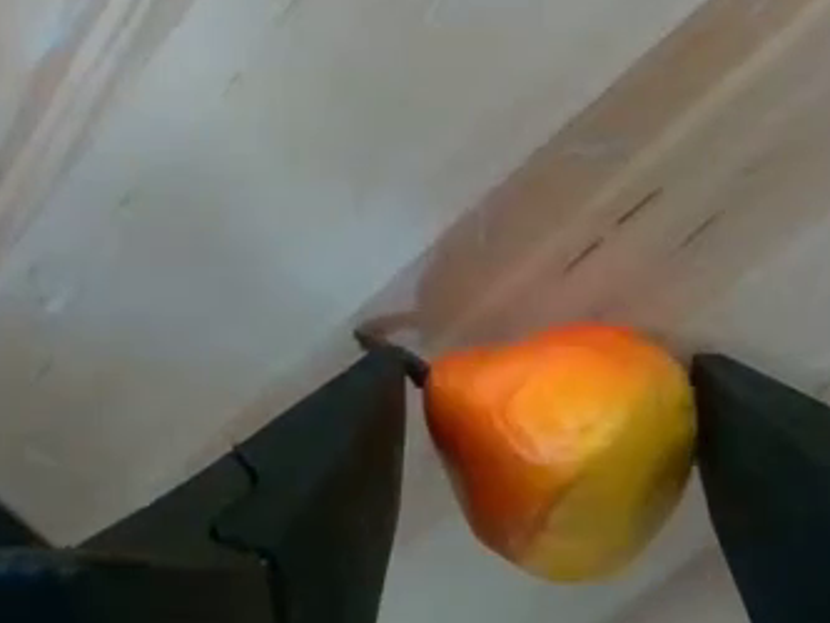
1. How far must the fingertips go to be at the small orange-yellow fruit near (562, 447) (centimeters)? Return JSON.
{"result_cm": 2.1}
